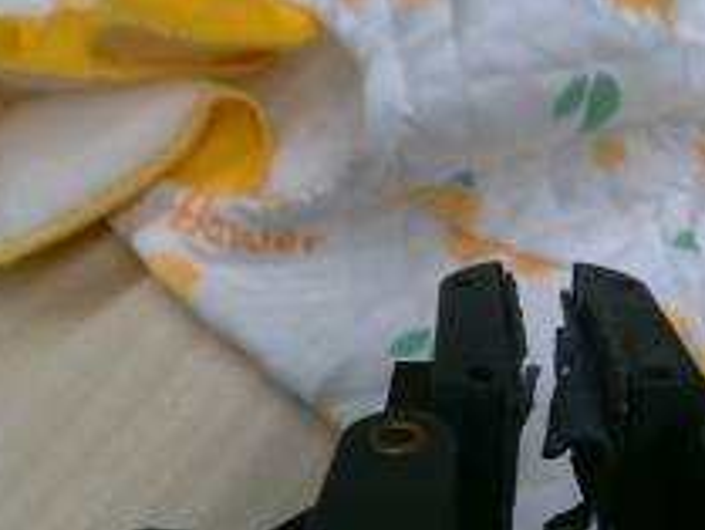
<question>i need the depth for the yellow-trimmed cuff located at column 15, row 153
(Unit: inches)</question>
<answer>6 inches</answer>
<question>Compute the norm of the vector from the baby garment located at column 571, row 102 to the yellow-trimmed cuff located at column 15, row 153. (Unit: inches)</question>
<answer>4 inches</answer>
<question>Is the baby garment located at column 571, row 102 in excess of 3 inches from the lens?</question>
<answer>yes</answer>
